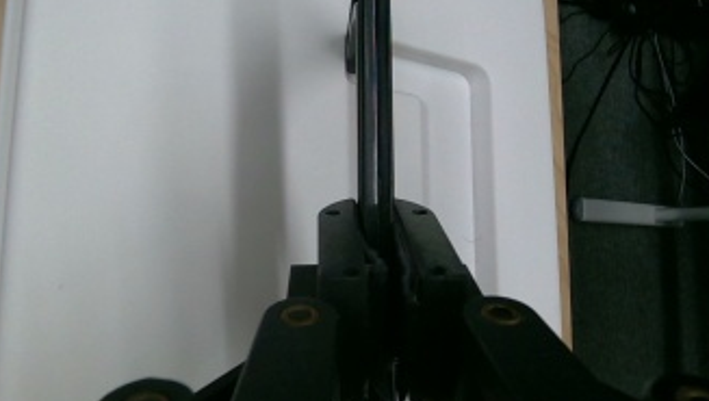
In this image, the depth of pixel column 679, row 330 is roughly 1.5 meters.
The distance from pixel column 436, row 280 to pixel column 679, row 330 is 1.8 meters.
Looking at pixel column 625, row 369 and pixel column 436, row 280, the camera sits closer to pixel column 436, row 280.
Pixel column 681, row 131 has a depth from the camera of 1.5 meters.
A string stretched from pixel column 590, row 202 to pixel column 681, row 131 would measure 0.5 meters.
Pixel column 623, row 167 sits 1.4 meters from the camera.
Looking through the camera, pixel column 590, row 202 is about 1.3 meters away.
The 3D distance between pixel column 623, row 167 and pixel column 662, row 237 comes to 0.3 meters.
